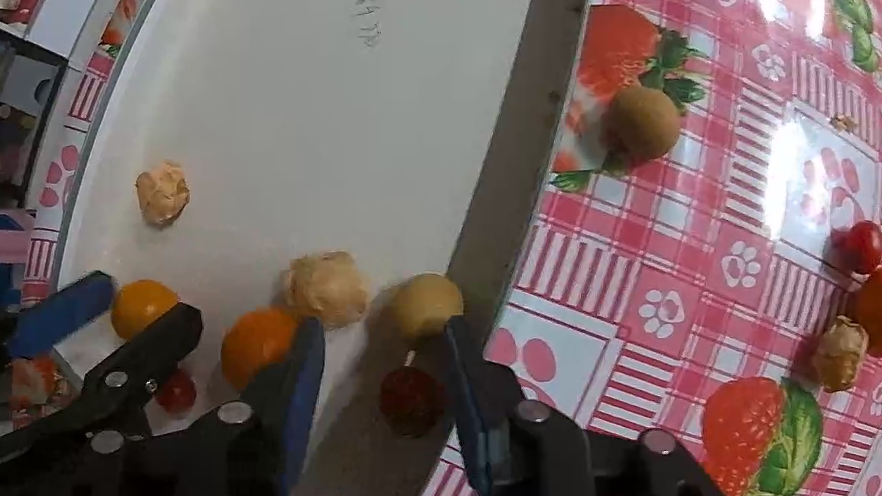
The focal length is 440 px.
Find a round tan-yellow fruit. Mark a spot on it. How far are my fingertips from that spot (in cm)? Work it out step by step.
Where the fingertips would meet: at (384, 342), depth ≈ 12.9 cm
Round tan-yellow fruit: at (428, 298), depth ≈ 13.6 cm
Ahead = object depth - fingertip depth = 13.6 - 12.9 = 0.7 cm
Right of the fingertips ≈ 1.4 cm
Down from the fingertips ≈ -1.2 cm
Straight-line distance = √(ahead² + right² + down²) = √(0.7² + 1.4² + (-1.2)²) = 2.0 cm
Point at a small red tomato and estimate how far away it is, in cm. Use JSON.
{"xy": [178, 394], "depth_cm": 17.5}
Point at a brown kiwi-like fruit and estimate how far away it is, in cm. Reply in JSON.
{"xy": [644, 120], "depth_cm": 12.8}
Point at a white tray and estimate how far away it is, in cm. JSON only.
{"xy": [350, 53], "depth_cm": 18.2}
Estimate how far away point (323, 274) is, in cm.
14.9
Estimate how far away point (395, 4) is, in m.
0.179
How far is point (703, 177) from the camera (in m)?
0.136
